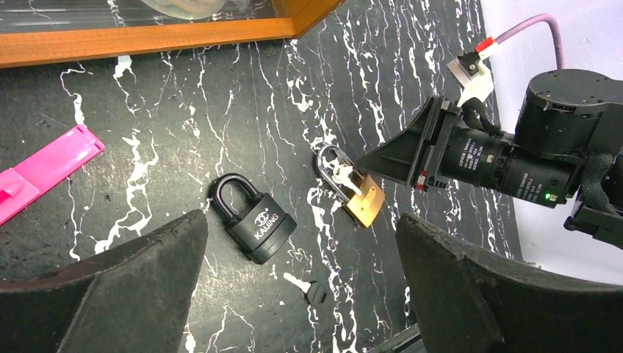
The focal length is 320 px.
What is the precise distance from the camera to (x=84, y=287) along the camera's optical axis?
67mm

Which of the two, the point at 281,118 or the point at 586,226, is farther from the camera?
the point at 281,118

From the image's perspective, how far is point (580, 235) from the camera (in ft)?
2.11

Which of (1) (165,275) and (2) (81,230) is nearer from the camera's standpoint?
(1) (165,275)

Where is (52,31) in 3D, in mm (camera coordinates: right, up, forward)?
(-197, 115, 244)

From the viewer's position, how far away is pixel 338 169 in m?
0.41

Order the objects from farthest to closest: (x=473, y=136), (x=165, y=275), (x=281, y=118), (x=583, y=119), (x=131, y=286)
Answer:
(x=281, y=118) > (x=473, y=136) > (x=583, y=119) > (x=165, y=275) > (x=131, y=286)

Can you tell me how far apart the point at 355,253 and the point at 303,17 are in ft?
0.94

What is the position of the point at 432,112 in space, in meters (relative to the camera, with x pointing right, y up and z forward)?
(0.131, 0.069, 0.327)

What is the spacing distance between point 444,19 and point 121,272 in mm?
691

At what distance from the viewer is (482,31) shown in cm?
68.7

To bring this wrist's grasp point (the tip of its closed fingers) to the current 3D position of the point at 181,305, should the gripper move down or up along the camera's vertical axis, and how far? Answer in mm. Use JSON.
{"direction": "down", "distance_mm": 30}

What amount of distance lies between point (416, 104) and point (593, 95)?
293 mm

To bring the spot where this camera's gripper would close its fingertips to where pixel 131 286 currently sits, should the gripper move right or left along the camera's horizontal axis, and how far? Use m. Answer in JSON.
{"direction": "left", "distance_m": 0.044}

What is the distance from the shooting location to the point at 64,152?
23.9 centimetres

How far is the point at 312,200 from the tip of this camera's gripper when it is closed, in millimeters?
228

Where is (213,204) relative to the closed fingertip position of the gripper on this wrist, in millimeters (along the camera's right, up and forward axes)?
(-87, -6, 159)

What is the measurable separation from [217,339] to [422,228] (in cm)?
25.7

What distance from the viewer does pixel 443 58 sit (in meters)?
0.58

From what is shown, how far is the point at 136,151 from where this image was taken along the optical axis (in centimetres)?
27.5

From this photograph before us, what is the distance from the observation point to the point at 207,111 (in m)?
0.32

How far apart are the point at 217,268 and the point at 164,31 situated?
0.721 ft

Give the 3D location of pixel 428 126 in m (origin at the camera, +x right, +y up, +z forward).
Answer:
(0.127, 0.055, 0.328)

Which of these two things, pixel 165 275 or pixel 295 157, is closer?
pixel 165 275

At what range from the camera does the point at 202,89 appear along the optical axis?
0.31 m

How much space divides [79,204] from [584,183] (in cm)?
40.7

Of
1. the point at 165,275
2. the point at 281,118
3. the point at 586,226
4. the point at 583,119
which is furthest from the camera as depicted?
the point at 281,118
